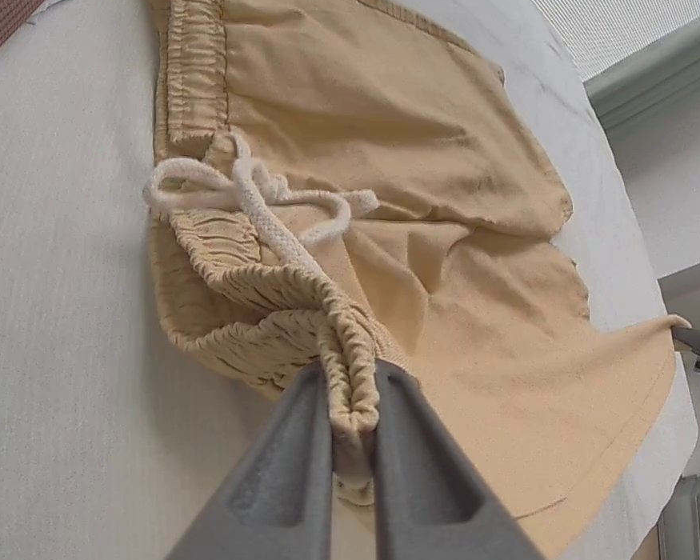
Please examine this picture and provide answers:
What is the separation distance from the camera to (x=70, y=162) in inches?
5.57

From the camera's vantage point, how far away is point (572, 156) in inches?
26.97

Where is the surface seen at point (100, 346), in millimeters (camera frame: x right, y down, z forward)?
(-88, 28, 140)

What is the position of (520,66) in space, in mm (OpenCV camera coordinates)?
(309, -362, 634)

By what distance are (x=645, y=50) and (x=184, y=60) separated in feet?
6.567

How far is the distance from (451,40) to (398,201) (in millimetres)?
284

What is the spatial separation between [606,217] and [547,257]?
0.451 meters

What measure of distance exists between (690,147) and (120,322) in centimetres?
227.4

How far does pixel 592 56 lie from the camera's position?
146.1 cm

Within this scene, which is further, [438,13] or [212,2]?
[438,13]

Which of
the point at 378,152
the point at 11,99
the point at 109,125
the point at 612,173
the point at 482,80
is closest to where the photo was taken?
the point at 11,99

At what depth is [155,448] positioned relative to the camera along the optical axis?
5.74 inches

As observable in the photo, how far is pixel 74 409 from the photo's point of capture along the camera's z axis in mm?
129

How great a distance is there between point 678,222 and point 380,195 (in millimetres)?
2085

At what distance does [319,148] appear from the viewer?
0.217 m

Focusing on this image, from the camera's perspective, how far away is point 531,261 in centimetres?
37.2

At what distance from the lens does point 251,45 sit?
0.585 ft

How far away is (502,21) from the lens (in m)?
0.679

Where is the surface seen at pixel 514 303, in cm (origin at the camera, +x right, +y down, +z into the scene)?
(13.1, 2.3, 32.9)

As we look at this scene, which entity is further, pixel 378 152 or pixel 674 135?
pixel 674 135

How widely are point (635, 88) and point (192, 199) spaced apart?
2055mm

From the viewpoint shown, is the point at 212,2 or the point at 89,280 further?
the point at 212,2

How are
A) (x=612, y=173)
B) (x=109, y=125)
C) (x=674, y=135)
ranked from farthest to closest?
(x=674, y=135)
(x=612, y=173)
(x=109, y=125)
